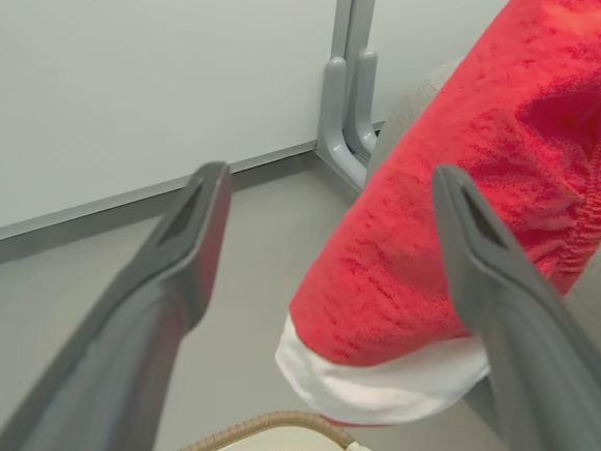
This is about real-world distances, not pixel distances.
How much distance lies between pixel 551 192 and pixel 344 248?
0.265 ft

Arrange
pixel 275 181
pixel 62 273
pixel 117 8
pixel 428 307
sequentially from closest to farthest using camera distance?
pixel 428 307 → pixel 117 8 → pixel 62 273 → pixel 275 181

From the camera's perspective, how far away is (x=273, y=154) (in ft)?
2.811

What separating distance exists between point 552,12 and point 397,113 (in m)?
0.447

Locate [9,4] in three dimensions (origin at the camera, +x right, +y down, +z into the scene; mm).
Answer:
(-311, -235, 512)

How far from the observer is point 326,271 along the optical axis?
215 millimetres

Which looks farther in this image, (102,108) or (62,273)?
(62,273)

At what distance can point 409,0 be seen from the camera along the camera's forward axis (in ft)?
2.653

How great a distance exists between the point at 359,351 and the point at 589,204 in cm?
10.2

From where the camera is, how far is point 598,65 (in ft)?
0.485

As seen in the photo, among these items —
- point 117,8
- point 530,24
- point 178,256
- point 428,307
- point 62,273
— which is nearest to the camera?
point 178,256

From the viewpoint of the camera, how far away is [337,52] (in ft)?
2.605

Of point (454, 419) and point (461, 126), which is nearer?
point (461, 126)

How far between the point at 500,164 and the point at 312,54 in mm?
654

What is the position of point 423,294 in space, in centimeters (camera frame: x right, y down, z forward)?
(4.5, 2.5, 18.8)

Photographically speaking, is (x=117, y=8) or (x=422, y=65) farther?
(x=422, y=65)

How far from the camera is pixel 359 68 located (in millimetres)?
834

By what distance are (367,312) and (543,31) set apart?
4.73 inches

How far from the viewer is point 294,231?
82.5 cm

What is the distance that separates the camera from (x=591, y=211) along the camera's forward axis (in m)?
0.173

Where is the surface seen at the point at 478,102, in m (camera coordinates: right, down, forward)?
(0.061, -0.042, 0.167)

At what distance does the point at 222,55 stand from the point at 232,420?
0.464 meters

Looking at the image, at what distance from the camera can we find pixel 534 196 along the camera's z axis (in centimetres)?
16.7
